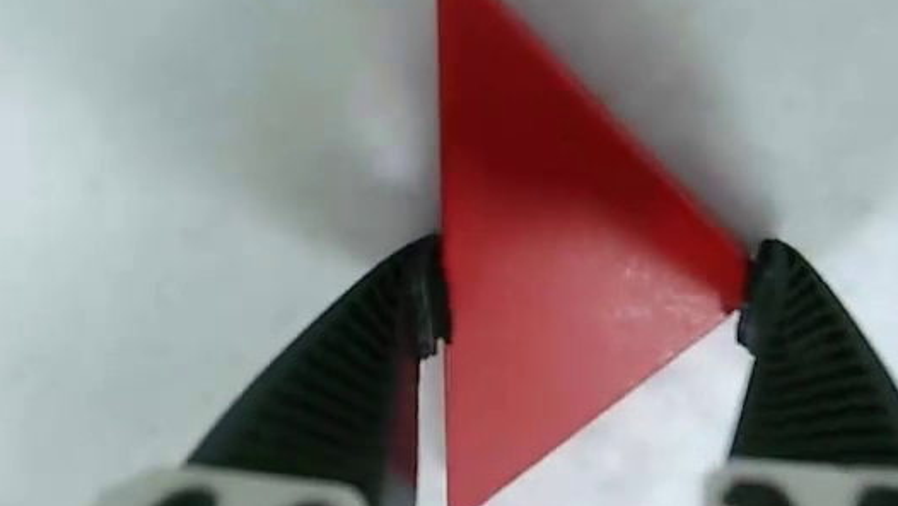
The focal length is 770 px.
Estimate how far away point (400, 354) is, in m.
0.102
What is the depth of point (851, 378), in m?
0.094
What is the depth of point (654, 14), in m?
0.113
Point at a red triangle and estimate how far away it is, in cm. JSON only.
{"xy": [586, 269], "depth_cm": 12.2}
